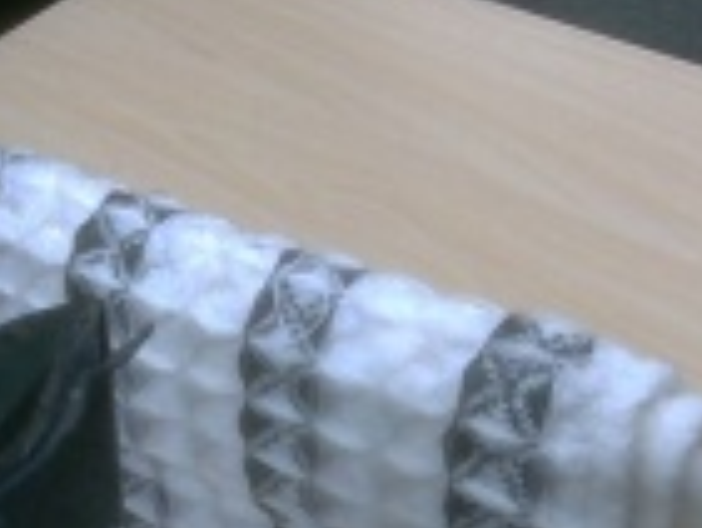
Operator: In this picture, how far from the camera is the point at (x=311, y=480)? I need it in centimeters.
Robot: around 16.5 centimeters
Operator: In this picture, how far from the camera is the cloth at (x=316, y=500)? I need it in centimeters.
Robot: around 17.0 centimeters
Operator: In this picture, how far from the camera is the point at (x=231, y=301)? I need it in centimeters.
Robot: around 16.2 centimeters
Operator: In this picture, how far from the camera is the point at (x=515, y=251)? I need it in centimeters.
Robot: around 43.7 centimeters
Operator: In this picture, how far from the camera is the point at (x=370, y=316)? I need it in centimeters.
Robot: around 15.4 centimeters
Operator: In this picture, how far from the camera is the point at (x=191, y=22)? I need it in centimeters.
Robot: around 59.9 centimeters
